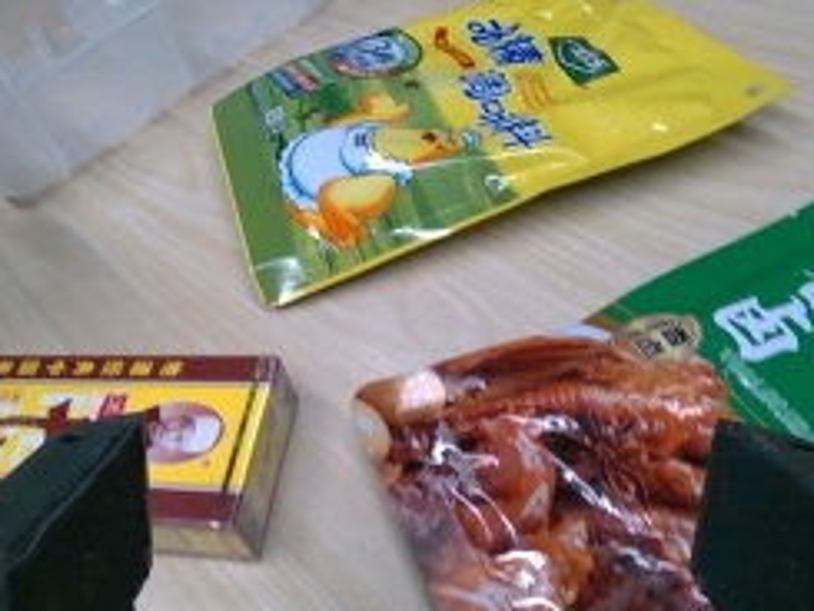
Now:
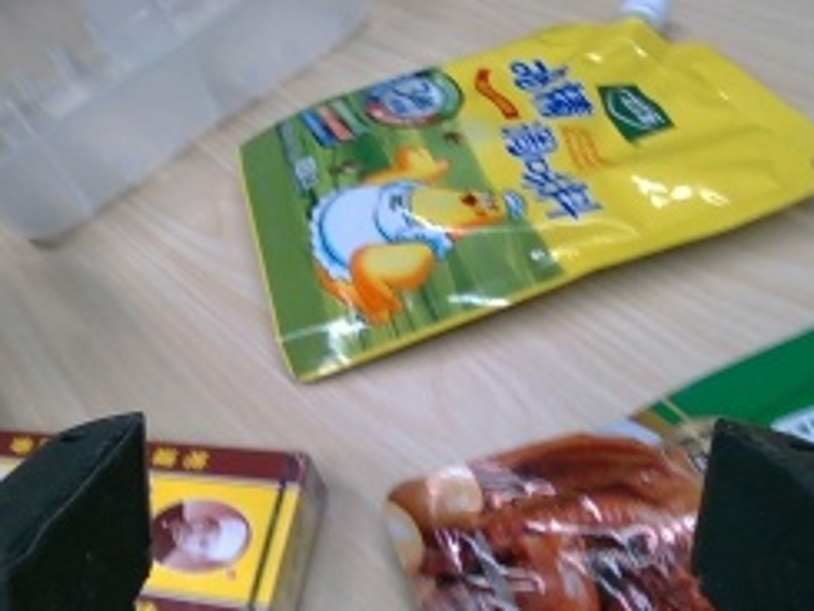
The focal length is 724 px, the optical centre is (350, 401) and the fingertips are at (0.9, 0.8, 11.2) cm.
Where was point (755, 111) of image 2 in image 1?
[693, 53]
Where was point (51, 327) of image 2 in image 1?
[30, 275]
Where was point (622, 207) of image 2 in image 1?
[571, 137]
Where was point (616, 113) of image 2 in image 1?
[565, 61]
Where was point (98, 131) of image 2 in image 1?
[74, 89]
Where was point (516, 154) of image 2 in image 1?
[473, 97]
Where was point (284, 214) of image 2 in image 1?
[254, 158]
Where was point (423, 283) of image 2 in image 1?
[386, 210]
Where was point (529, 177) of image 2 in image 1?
[485, 117]
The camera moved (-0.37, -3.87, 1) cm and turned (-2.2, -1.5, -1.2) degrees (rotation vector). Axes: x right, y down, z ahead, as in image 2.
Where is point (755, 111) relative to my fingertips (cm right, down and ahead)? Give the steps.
In image 1: (693, 53)
Lens distortion: small
Corrected for the turn = (693, 53) rotated by (2.2, 1.5, 1.2) degrees = (731, 21)
Disparity in y = 21 − 111 = -90 px
Pixels from centre = 21 − 401 = -380 px
Depth = (focal length × move down − pixels from centre × move ahead) / disparity = (724 × (-3.87) − (-380) × 1) / (-90) = (-2801.88 − (-380)) / (-90) = -2421.88 / (-90) = 26.9 cm
Right of the camera ≈ 15.2 cm
Down from the camera ≈ -10.9 cm
Offset = (right, down, depth) − fingertips = (15.2, -10.9, 26.9) − (0.9, 0.8, 11.2) = (14.3, -11.7, 15.7) cm
If I closed now, would that point be between the fingertips? no
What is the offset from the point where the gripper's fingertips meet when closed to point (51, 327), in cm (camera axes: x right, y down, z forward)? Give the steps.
In image 1: (30, 275)
Lens distortion: small
Corrected for the turn = (30, 275) rotated by (2.2, 1.5, 1.2) degrees = (53, 241)
Disparity in y = 241 − 327 = -86 px
Pixels from centre = 241 − 401 = -160 px
Depth = (focal length × move down − pixels from centre × move ahead) / disparity = (724 × (-3.87) − (-160) × 1) / (-86) = (-2801.88 − (-160)) / (-86) = -2641.88 / (-86) = 30.7 cm
Right of the camera = (x − centre x) × depth / focal length = (51 − 350) × 30.7 / 724 = -12.7 cm
Down from the camera = (y − centre y) × depth / focal length = (327 − 401) × 30.7 / 724 = -3.1 cm
Offset = (right, down, depth) − fingertips = (-12.7, -3.1, 30.7) − (0.9, 0.8, 11.2) = (-13.6, -3.9, 19.5) cm
If I closed now, would that point be between the fingertips? no
